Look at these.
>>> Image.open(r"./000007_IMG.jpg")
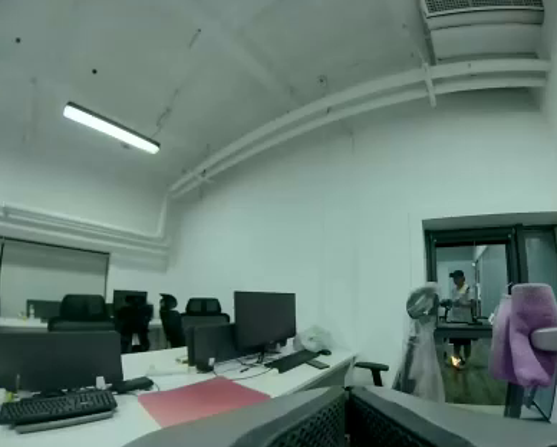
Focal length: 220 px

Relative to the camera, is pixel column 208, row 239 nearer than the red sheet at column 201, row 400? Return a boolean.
false

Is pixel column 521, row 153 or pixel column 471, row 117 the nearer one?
pixel column 521, row 153

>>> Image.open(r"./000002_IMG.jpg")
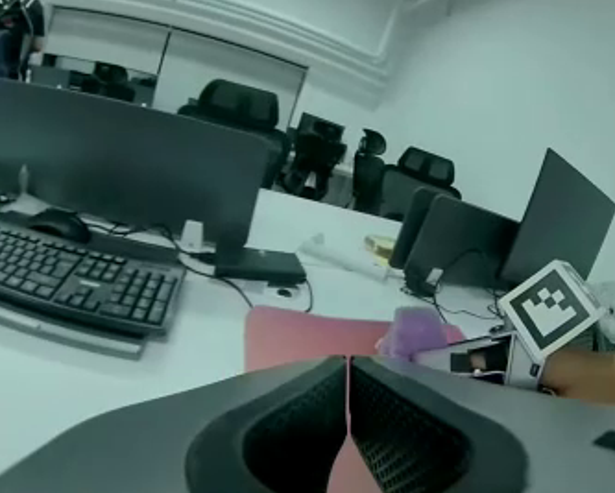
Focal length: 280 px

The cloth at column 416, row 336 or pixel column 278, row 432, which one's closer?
pixel column 278, row 432

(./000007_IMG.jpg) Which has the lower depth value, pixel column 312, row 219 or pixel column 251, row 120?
pixel column 312, row 219

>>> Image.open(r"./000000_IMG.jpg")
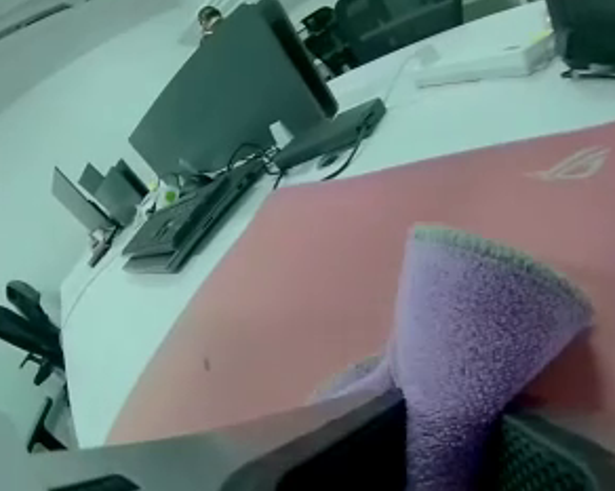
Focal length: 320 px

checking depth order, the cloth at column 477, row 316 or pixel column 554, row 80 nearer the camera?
the cloth at column 477, row 316

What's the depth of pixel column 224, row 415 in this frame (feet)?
0.7 feet

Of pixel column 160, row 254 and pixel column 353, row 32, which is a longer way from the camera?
pixel column 353, row 32

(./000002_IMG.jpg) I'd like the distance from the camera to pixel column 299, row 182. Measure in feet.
9.1 feet

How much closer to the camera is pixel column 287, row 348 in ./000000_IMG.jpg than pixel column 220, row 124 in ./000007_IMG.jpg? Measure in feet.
9.3 feet

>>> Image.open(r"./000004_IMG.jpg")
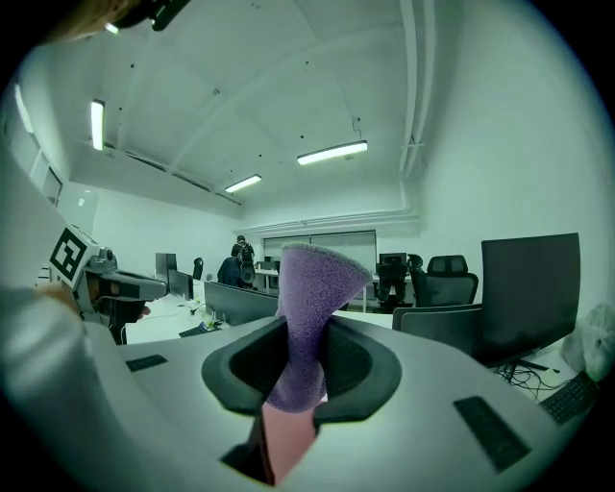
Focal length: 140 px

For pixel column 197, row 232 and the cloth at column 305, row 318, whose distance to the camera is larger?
pixel column 197, row 232

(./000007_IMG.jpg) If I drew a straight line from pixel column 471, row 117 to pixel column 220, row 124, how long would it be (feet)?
9.5 feet

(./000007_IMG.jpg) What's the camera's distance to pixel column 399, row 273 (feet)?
4.6 feet

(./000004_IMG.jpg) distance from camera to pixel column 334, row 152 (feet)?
6.7 feet

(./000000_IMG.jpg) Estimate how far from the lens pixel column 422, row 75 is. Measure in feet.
1.5 feet

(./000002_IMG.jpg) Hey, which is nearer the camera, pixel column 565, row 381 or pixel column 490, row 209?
pixel column 565, row 381

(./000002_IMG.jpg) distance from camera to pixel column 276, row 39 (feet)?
8.9 feet

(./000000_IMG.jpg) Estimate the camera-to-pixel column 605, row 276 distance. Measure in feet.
0.3 feet

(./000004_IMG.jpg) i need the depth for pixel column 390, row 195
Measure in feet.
8.8 feet

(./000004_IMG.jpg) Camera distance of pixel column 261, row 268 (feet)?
14.7 feet

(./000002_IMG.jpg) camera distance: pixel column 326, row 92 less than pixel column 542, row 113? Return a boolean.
false

